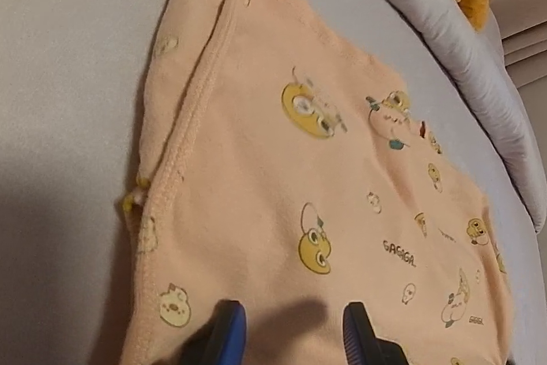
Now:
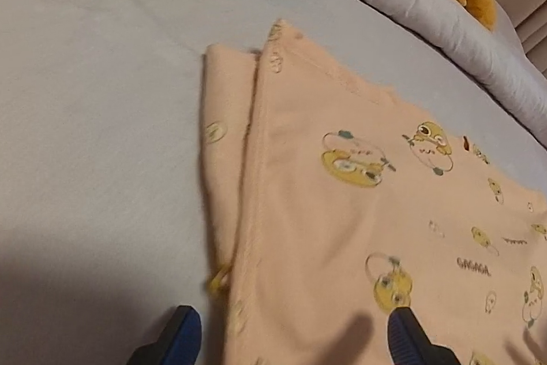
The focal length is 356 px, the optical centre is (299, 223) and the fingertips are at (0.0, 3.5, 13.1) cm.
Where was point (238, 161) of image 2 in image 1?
[182, 80]
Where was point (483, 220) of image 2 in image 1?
[426, 208]
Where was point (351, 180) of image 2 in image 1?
[302, 125]
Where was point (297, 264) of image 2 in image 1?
[220, 196]
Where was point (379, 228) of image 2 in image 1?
[319, 182]
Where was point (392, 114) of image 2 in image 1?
[362, 74]
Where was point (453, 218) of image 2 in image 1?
[394, 196]
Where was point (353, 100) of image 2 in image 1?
[321, 51]
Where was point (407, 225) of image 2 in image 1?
[346, 188]
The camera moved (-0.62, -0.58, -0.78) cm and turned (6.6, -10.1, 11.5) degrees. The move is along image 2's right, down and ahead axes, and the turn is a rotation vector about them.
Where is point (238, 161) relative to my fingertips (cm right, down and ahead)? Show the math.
Same point in image 1: (182, 80)
Lens distortion: too large to triangulate
Estimated depth: about 14.0 cm
Right of the camera = (x - centre x) * depth / focal length = (238 - 299) * 14.0 / 356 = -2.4 cm
Down from the camera = (y - centre y) * depth / focal length = (161 - 223) * 14.0 / 356 = -2.4 cm
Offset = (right, down, depth) - fingertips = (-2.4, -2.4, 14.0) - (0.0, 3.5, 13.1) = (-2.4, -5.9, 0.9) cm
If I closed now, would that point be between the fingertips? no
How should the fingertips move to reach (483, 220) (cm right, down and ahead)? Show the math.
Same point in image 1: (426, 208)
Lens distortion: too large to triangulate
Estimated depth: about 21.6 cm
Right of the camera: about 12.4 cm
Down from the camera: about -0.2 cm
Offset = (right, down, depth) - fingertips = (12.4, -0.2, 21.6) - (0.0, 3.5, 13.1) = (12.4, -3.7, 8.5) cm
If I closed now, would that point be between the fingertips? no
